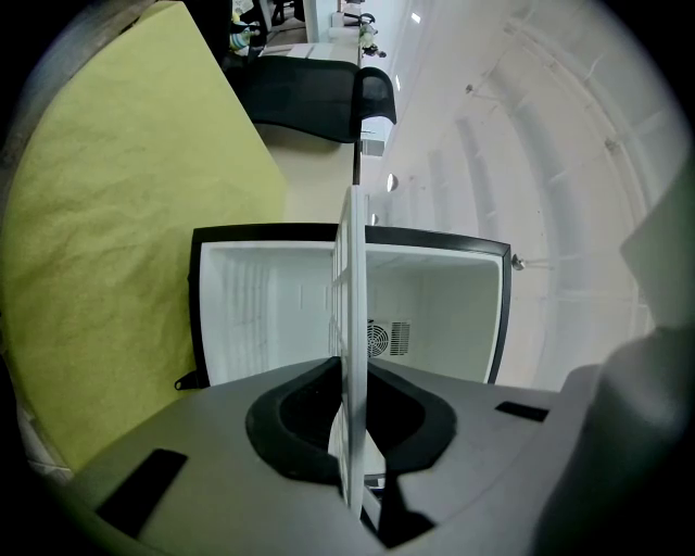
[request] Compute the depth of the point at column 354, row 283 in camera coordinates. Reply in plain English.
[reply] That's 8.7 cm.
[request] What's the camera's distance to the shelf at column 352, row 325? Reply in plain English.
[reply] The shelf at column 352, row 325 sits about 8.5 cm away.
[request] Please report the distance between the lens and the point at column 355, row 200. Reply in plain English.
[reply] The point at column 355, row 200 sits about 9.2 cm away.
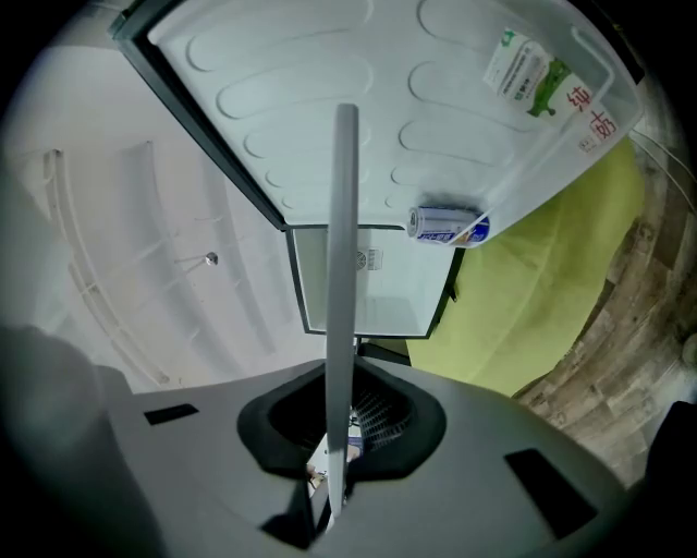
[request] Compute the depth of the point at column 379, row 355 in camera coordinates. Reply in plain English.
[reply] That's 101.2 cm.
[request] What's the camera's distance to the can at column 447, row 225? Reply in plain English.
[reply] The can at column 447, row 225 sits about 24.4 cm away.
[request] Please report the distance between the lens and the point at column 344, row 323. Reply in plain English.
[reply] The point at column 344, row 323 sits about 6.2 cm away.
